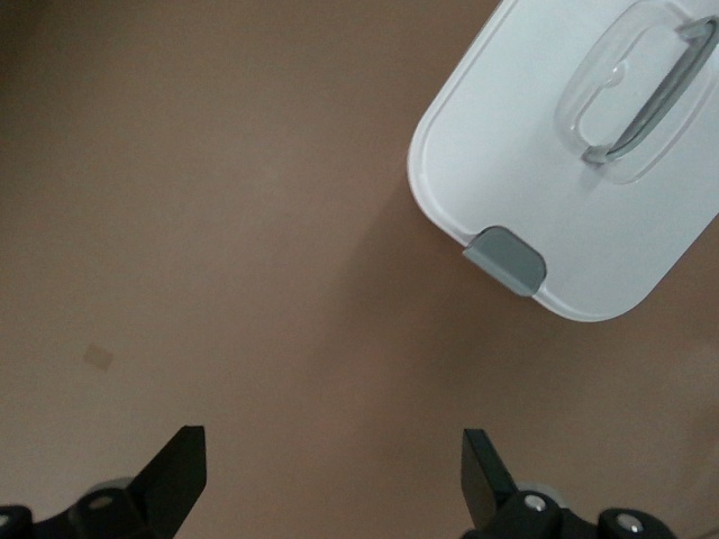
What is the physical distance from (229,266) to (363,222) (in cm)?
15.0

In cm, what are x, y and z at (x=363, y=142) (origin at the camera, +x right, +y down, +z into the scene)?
(0.0, -13.1, 43.1)

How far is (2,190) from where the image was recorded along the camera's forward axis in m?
0.422

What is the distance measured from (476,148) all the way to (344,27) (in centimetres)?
20.1

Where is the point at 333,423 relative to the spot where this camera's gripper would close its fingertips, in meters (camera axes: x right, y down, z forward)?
(-0.024, 0.108, 0.332)

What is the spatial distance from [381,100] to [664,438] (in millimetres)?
520

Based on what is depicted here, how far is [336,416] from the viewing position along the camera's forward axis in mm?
495

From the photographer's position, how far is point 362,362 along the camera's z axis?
1.600ft

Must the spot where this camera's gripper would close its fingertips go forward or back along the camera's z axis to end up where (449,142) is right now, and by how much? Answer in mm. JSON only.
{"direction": "forward", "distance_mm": 155}

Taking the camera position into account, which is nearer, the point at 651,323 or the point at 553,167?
the point at 553,167

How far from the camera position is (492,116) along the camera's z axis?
31.7cm

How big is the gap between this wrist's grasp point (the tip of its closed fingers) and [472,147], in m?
0.239

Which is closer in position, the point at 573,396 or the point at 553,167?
the point at 553,167

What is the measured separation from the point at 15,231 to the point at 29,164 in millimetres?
68

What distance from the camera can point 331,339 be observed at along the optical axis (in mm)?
480

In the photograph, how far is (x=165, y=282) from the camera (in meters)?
0.460

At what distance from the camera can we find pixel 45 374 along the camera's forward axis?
1.464ft

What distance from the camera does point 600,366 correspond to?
0.504 meters

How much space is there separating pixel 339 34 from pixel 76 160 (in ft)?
0.959

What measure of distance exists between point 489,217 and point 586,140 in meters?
0.093

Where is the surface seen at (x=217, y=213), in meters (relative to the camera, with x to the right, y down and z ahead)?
(-0.153, -0.063, 0.456)

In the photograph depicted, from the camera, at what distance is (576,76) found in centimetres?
31.7

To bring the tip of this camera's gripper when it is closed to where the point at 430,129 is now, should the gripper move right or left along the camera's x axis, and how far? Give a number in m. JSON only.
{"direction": "right", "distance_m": 0.060}

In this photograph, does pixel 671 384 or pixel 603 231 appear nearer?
pixel 603 231

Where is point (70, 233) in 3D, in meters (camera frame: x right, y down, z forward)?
(-0.300, -0.042, 0.442)
